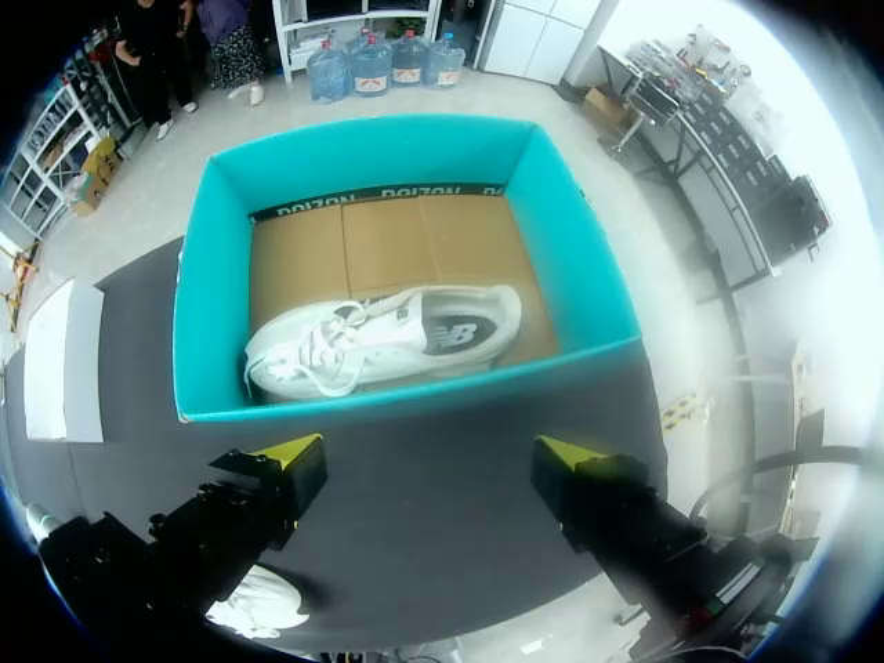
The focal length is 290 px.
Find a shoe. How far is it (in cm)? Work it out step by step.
Location: (326, 348)
Endpoints: (376, 299), (388, 378)
Span in the image = √((388 - 376)² + (378 - 299)²) = 80 px
True span ≈ 7.1 cm
Distance = focal length × true span / span in the image = 290 × 7.1 / 80 = 25.7 cm
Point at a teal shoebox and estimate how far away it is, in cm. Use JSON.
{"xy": [323, 165], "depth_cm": 29.4}
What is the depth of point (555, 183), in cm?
29.2
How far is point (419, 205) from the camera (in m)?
0.39
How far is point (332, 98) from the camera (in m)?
1.42
